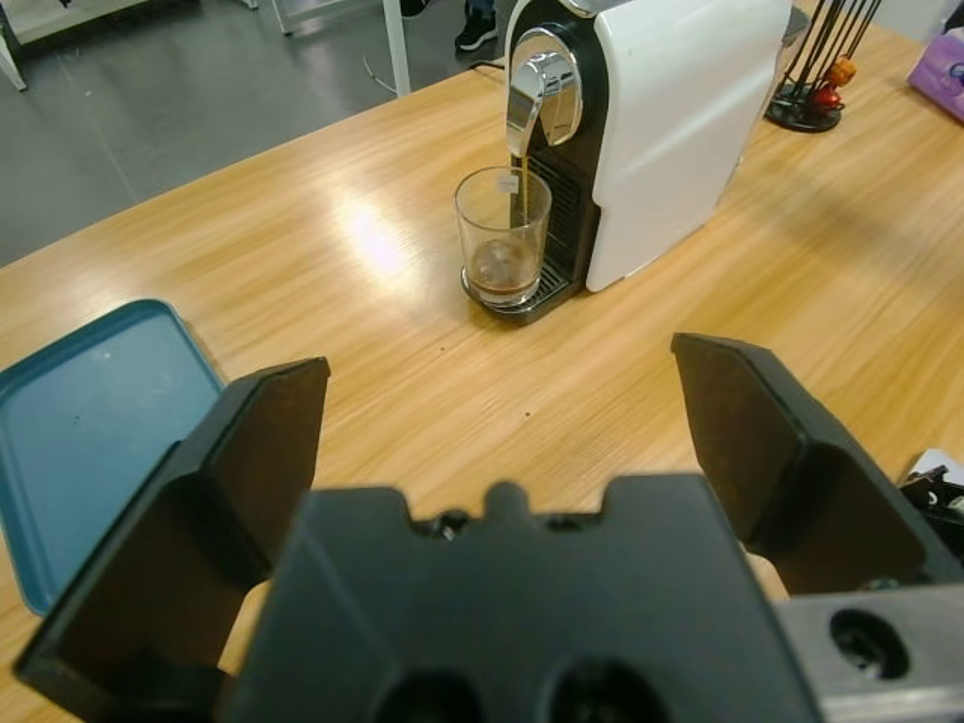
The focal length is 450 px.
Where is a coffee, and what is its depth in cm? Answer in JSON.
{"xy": [503, 274], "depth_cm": 35.2}
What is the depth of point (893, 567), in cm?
6.1
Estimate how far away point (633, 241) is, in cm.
39.0
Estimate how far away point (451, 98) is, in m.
0.595
